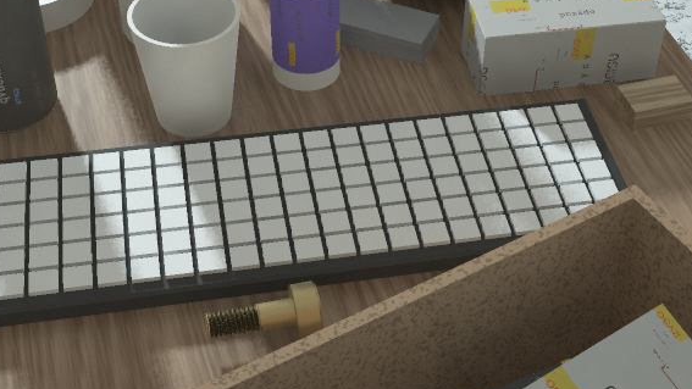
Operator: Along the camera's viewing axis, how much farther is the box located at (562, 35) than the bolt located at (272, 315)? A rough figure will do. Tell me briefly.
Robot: Estimated 144 mm.
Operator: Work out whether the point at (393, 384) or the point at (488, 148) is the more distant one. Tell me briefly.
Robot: It would be the point at (488, 148).
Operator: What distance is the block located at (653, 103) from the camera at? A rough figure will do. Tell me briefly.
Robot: About 832 mm.
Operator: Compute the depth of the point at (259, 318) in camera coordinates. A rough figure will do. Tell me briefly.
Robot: 690 mm or so.
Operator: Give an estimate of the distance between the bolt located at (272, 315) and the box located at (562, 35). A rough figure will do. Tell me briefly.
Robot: I get 294 mm.
